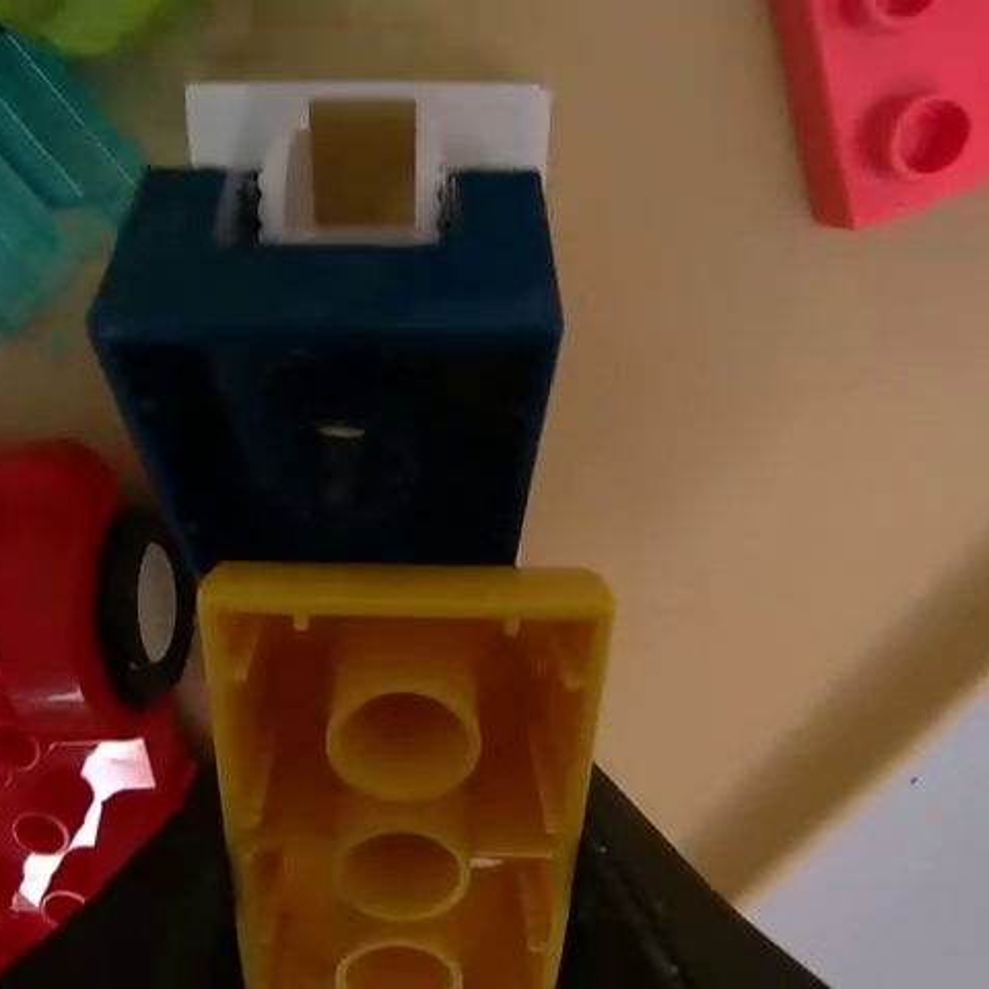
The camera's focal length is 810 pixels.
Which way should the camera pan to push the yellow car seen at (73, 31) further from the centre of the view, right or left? Right
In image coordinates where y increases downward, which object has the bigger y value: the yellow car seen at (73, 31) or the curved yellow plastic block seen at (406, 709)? The curved yellow plastic block
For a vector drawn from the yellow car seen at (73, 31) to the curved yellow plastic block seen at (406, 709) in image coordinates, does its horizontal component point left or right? Right
